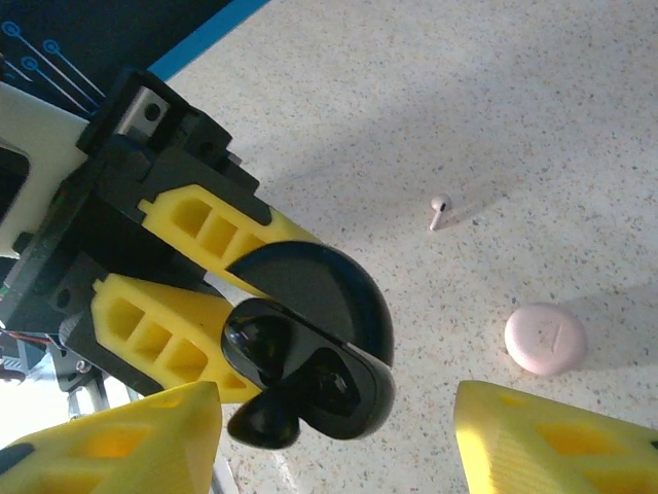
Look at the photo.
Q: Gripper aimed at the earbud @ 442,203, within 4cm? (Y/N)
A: N
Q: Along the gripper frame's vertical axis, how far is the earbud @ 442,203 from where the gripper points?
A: down 41mm
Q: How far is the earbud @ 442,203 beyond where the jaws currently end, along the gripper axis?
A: approximately 253mm
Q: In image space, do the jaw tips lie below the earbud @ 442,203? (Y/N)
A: Y
